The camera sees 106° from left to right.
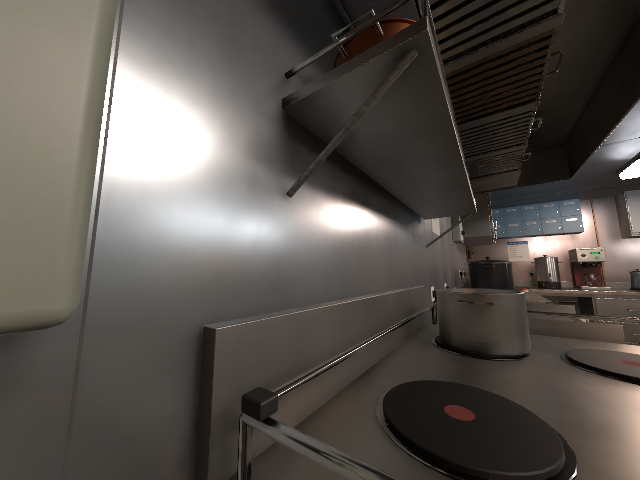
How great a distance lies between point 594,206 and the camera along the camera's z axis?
320.4cm

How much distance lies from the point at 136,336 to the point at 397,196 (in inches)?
33.77

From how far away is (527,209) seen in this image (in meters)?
3.419

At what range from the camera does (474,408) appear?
367 mm

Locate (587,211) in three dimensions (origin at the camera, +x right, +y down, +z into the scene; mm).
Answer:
(3593, -383, 3236)

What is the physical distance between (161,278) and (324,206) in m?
0.332

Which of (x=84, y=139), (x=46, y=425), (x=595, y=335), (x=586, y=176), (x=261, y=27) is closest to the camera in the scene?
(x=84, y=139)

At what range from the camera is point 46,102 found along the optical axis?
12.2 centimetres

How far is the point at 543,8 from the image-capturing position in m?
0.654

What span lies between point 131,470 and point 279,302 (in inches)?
8.76

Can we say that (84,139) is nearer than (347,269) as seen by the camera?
Yes

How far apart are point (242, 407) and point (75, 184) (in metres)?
0.226

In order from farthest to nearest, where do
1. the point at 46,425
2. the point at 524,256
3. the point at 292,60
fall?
the point at 524,256, the point at 292,60, the point at 46,425

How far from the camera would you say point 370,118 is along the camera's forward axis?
1.459ft

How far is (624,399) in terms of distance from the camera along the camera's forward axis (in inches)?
16.26

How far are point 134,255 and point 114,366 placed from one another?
0.098m

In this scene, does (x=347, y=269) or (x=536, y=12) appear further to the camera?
(x=536, y=12)

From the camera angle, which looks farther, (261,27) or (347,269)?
(347,269)

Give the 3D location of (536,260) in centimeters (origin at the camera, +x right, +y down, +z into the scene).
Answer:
(284.6, 26.9, 316.7)

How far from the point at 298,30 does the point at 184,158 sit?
40.4cm

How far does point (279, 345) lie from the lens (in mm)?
332

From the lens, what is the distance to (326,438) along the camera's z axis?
1.050ft

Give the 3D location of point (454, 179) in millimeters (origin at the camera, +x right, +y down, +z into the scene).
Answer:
(413, -186, 740)
